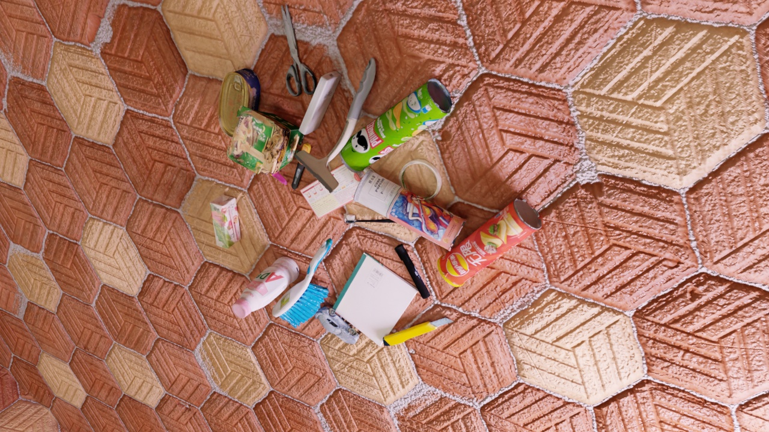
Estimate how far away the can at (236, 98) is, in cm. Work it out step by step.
Edge pixels: (232, 72), (232, 136)
True size across the line of sight ≈ 13.8 cm
Apparent size = 136 − 72 = 64 px
Focal length ≈ 550 px
Distance from the camera = focal length × true size / apparent size = 550 × 13.8 / 64 = 118.6 cm
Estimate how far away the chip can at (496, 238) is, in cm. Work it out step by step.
Edge pixels: (441, 276), (535, 209)
True size across the line of sight ≈ 21.8 cm
Apparent size = √((535 − 441)² + (276 − 209)²) = 115 px
Distance from the camera = focal length × true size / apparent size = 550 × 21.8 / 115 = 104.3 cm
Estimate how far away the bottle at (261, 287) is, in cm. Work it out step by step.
Edge pixels: (235, 315), (294, 260)
True size across the line of sight ≈ 18.7 cm
Apparent size = √((294 − 235)² + (315 − 260)²) = 81 px
Distance from the camera = focal length × true size / apparent size = 550 × 18.7 / 81 = 127.0 cm
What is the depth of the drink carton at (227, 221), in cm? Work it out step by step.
Edge pixels: (222, 194), (230, 246)
True size across the line of sight ≈ 12.9 cm
Apparent size = √((230 − 222)² + (246 − 194)²) = 53 px
Distance from the camera = focal length × true size / apparent size = 550 × 12.9 / 53 = 133.9 cm
